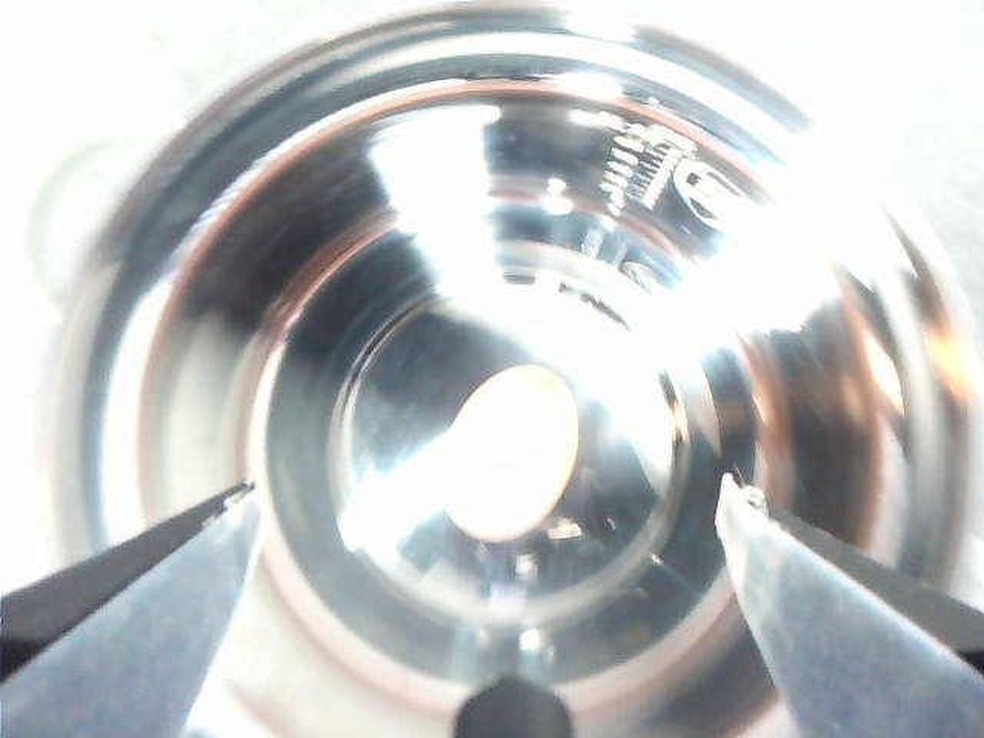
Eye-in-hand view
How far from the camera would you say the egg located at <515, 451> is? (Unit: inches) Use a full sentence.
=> The egg located at <515, 451> lies at roughly 11.0 in from the camera.
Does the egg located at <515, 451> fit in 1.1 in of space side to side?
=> no
